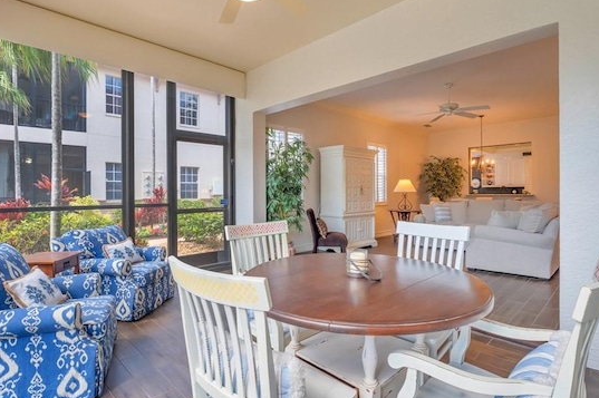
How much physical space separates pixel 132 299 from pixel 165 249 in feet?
3.94

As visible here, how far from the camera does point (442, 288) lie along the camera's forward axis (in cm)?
149

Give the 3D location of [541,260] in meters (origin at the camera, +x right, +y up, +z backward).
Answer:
(3.20, -0.81, -4.35)

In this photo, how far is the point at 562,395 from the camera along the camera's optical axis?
0.83 m

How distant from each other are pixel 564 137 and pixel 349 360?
6.98ft

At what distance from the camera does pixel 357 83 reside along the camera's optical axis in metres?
3.54

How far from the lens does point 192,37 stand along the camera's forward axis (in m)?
3.79

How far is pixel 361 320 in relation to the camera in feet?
3.75

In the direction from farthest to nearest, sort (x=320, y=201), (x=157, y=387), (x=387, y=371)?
(x=320, y=201), (x=157, y=387), (x=387, y=371)

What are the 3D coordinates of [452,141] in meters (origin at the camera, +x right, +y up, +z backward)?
(4.26, 1.62, -9.09)

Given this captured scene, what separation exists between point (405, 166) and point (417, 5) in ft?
20.2

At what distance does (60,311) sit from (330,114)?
19.5 ft

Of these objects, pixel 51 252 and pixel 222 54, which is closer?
pixel 51 252

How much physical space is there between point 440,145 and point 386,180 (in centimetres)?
241

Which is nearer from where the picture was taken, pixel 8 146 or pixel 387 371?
pixel 387 371

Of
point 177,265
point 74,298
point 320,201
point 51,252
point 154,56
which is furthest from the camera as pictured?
point 320,201

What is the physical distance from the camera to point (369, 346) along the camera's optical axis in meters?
1.42

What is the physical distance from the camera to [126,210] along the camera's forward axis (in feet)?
13.4

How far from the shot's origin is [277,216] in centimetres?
530

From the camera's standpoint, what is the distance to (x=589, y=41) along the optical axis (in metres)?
2.18

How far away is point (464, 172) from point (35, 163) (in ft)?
30.0

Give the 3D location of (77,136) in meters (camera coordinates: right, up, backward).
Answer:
(-2.59, 0.73, -3.70)
